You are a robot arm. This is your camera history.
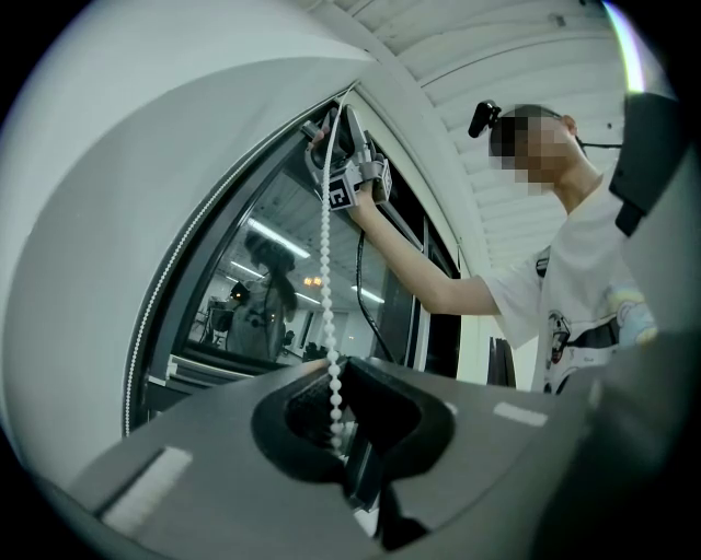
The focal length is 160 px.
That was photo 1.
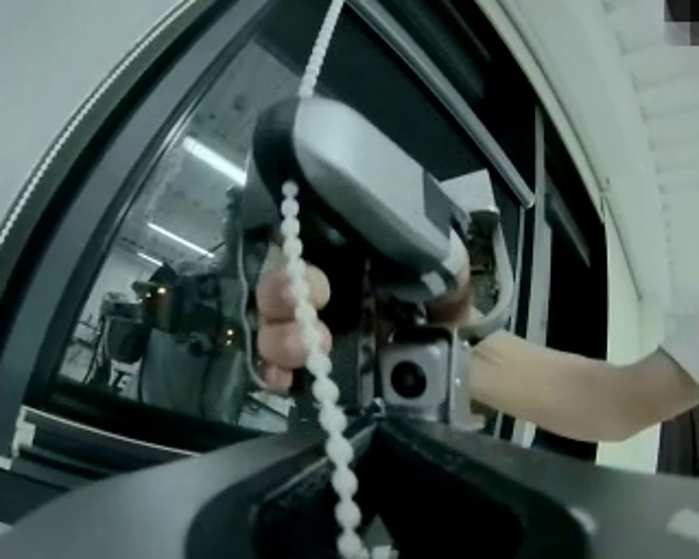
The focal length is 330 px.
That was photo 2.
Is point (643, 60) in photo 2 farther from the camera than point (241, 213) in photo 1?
Yep
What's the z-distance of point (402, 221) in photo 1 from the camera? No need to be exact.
About 72 cm
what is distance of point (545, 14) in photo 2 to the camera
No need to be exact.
About 83 cm
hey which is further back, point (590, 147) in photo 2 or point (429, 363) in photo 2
Point (590, 147) in photo 2
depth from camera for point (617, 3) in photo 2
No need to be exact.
About 82 cm
